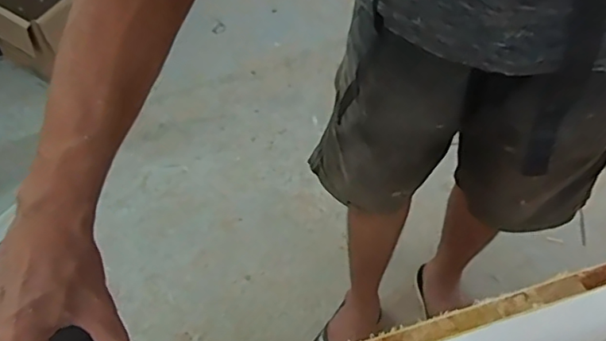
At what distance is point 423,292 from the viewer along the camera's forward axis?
3.793ft

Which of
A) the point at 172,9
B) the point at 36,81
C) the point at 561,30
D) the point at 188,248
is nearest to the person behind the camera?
the point at 172,9

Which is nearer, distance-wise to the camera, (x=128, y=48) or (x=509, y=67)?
(x=128, y=48)

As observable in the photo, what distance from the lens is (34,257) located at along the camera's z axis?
34.3 centimetres

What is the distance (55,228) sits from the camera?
34.7 cm

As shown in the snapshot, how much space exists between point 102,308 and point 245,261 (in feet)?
2.899

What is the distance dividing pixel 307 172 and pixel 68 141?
103.4 centimetres

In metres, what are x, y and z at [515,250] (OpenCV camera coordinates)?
(0.478, 0.186, 1.297)

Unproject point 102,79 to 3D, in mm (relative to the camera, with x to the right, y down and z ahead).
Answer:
(-135, -61, 349)

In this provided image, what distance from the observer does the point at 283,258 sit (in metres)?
1.250

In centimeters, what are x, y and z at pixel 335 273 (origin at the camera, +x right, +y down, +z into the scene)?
(6.8, 23.3, 121.7)

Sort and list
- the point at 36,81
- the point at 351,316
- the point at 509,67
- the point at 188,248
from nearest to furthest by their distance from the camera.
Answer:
the point at 509,67
the point at 351,316
the point at 188,248
the point at 36,81

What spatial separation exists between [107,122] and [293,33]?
138.3 centimetres

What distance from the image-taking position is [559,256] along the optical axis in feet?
4.200

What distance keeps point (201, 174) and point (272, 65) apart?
1.438 feet

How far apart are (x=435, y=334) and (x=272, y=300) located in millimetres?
789

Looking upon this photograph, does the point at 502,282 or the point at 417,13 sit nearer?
the point at 417,13

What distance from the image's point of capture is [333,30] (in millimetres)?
1705

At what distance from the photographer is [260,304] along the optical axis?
1.182 meters

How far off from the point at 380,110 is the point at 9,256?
44.4cm

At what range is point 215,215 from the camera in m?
1.301

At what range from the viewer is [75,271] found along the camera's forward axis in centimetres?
35.3

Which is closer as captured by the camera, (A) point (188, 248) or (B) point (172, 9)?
(B) point (172, 9)
